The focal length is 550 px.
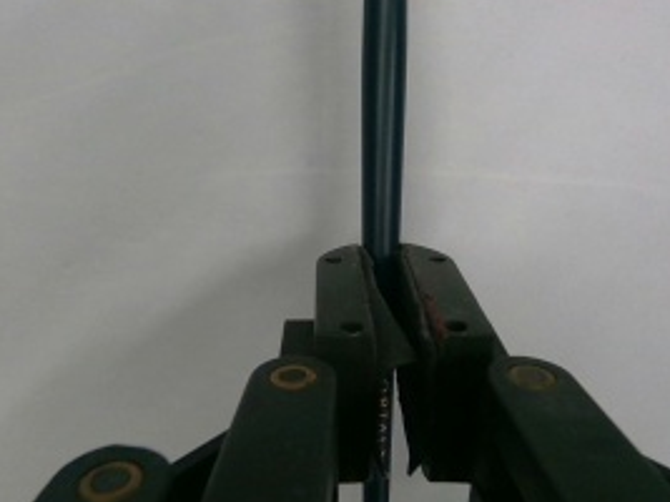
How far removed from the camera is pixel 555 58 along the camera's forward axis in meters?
0.123

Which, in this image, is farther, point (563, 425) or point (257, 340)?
point (257, 340)

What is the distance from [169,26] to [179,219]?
0.040m

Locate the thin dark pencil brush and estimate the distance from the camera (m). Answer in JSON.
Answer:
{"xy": [382, 104], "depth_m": 0.086}

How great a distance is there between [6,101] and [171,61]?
3.4 centimetres

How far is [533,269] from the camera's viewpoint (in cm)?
12.4

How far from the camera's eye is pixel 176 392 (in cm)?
11.6

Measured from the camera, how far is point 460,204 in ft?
0.399

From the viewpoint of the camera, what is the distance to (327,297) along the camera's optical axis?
3.29 inches

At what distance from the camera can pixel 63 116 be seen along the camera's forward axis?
11.2 cm

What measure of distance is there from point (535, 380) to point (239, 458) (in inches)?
1.56

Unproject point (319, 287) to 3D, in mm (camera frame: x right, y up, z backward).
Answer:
(-2, -6, -86)

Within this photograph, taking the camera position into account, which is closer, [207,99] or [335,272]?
[335,272]

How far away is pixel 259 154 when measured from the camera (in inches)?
4.58

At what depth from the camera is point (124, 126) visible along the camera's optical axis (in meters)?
0.113

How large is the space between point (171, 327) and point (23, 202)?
0.040 meters

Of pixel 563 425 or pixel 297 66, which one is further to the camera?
pixel 297 66

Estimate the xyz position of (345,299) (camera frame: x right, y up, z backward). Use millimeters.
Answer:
(2, -7, -83)
